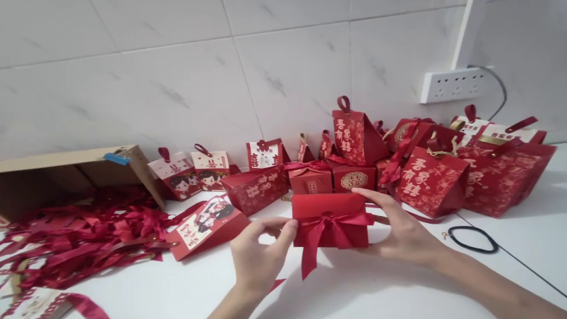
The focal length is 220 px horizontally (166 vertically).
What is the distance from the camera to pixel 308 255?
244 millimetres

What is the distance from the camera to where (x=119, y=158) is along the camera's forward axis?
1.565 feet

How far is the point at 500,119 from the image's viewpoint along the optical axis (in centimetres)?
58.3

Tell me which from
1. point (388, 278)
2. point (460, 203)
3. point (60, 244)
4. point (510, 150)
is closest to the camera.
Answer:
point (388, 278)

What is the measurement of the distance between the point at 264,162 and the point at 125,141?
1.207ft

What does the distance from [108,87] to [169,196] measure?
0.355 metres

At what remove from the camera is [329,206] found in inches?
10.27

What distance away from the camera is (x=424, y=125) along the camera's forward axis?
0.419 m

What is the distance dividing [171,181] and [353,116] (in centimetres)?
48.8

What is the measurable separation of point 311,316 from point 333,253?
0.390 ft

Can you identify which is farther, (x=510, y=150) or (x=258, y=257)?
(x=510, y=150)

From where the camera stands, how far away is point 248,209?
46.8 centimetres

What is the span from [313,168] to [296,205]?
0.743ft

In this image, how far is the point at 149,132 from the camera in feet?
2.013

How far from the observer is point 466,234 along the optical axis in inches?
12.73

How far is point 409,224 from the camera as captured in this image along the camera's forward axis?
0.760 feet

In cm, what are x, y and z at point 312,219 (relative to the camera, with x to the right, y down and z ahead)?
(3.5, 9.8, 25.9)

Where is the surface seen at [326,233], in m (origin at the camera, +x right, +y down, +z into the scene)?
(0.052, 0.119, 0.251)

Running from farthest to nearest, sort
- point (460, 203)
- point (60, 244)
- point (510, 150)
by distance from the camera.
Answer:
point (60, 244) → point (460, 203) → point (510, 150)

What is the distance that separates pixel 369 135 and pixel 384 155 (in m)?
0.078

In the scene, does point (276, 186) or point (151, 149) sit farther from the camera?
point (151, 149)

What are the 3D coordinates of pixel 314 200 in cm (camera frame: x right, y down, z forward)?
(3.9, 6.9, 26.9)
